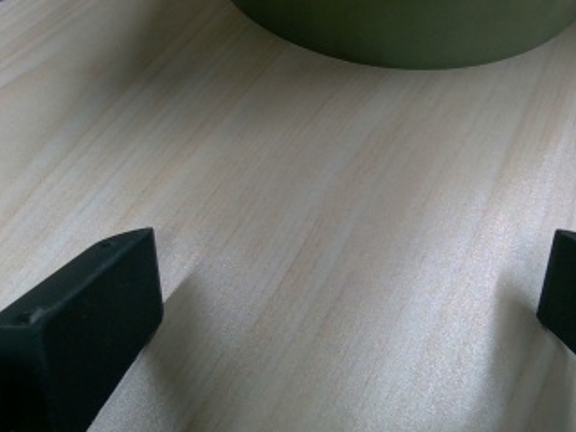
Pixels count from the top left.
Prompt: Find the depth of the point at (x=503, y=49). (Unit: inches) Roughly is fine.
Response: roughly 5in

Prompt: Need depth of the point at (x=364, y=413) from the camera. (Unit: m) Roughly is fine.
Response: roughly 0.09m

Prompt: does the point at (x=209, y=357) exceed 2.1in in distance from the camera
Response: yes

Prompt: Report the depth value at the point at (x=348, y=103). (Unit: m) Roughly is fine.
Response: roughly 0.13m

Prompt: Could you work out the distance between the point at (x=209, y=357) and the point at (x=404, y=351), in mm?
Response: roughly 46mm

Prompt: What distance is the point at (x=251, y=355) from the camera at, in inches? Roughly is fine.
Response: roughly 4in

